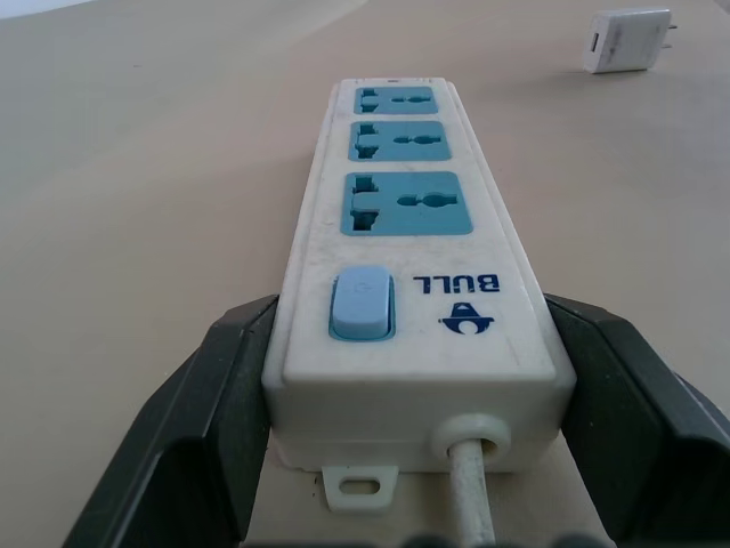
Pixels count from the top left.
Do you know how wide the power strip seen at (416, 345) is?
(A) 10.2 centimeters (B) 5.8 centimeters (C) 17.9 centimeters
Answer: (B) 5.8 centimeters
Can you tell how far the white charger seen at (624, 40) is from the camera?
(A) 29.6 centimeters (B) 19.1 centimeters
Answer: (A) 29.6 centimeters
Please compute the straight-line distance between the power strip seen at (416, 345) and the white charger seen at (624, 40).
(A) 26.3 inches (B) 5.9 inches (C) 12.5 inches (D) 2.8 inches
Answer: (C) 12.5 inches
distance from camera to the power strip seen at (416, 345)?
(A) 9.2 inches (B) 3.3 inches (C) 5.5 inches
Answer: (B) 3.3 inches
